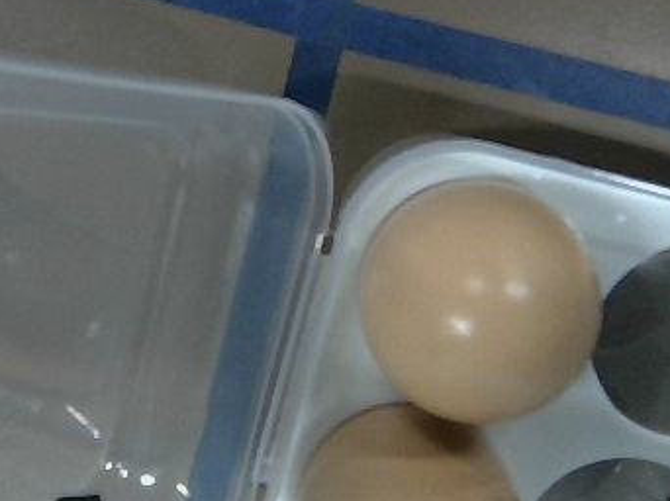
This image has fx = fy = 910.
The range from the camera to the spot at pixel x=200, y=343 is 20.4 cm.
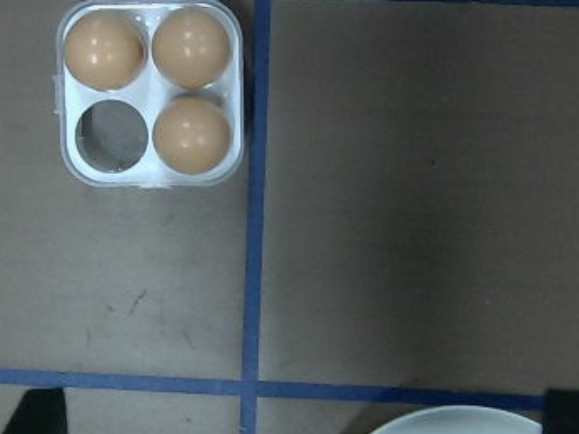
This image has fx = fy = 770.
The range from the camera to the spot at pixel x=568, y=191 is 45.4 cm.
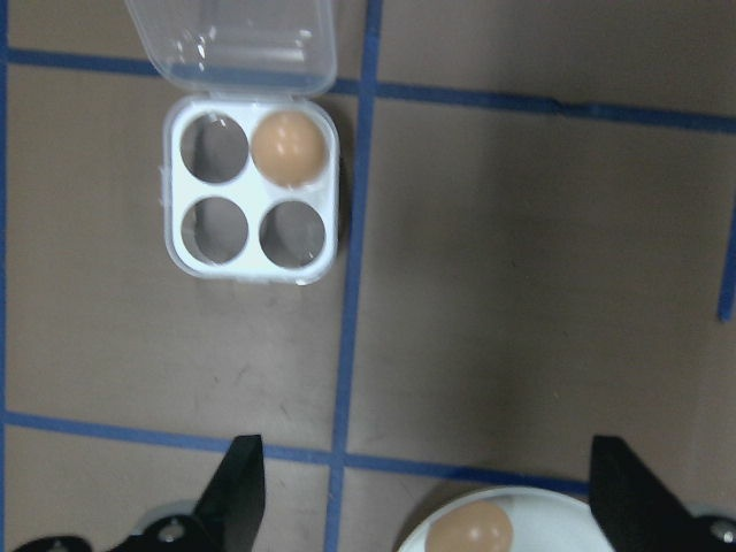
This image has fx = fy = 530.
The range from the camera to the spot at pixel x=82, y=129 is 34.8 cm.
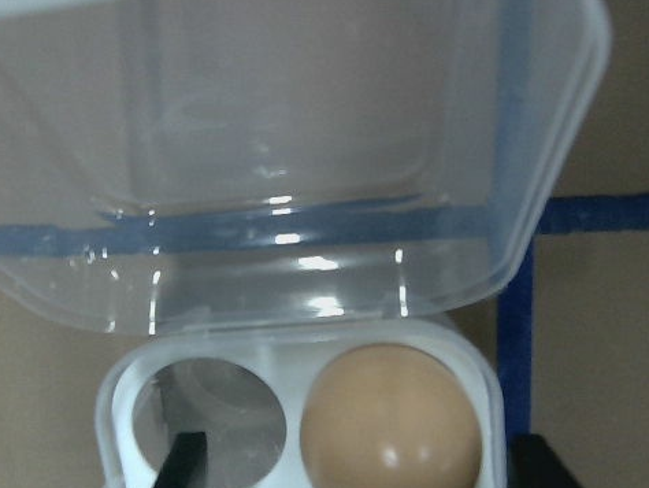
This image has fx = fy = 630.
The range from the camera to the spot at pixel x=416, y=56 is 16.8 cm.
